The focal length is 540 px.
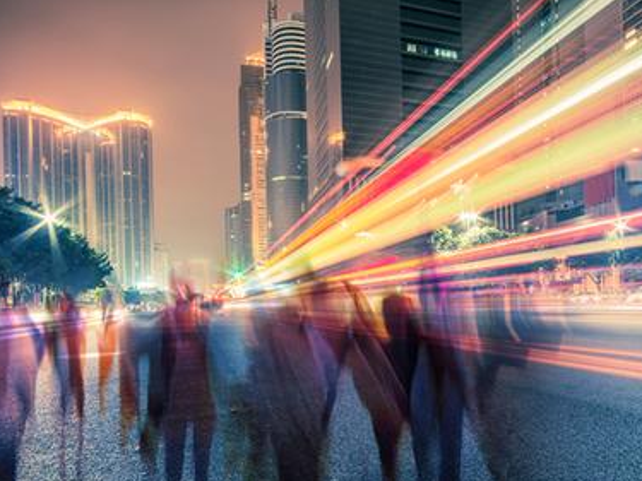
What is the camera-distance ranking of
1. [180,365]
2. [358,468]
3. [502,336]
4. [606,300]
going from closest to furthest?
1. [358,468]
2. [180,365]
3. [502,336]
4. [606,300]

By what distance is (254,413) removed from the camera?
22.6ft

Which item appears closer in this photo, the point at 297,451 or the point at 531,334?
the point at 297,451

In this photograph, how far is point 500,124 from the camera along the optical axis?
22.9m

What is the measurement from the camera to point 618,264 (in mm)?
37474

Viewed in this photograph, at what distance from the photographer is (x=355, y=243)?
26.6m

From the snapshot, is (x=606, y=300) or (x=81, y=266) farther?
(x=81, y=266)

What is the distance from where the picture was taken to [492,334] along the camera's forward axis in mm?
16600

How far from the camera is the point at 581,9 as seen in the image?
1662 cm

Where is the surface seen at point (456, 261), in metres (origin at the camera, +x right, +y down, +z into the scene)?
(9.22, 1.39, 35.65)

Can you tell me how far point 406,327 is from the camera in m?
7.58

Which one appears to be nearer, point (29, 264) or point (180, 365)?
point (180, 365)

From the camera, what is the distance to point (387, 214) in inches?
1025

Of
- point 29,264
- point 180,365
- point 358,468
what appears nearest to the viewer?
point 358,468

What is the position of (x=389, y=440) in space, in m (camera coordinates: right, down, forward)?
(0.69, 1.96, 5.29)

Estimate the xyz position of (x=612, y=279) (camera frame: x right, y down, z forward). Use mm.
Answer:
(30841, 4190, 53848)

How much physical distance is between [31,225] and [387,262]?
43605mm

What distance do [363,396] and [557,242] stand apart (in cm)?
3882

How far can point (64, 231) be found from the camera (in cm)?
7653

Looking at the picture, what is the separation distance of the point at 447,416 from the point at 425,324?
13.5 metres

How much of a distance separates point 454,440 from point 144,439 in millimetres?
3217

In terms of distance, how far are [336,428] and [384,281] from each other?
16.4m

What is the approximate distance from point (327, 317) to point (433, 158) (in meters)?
9.00
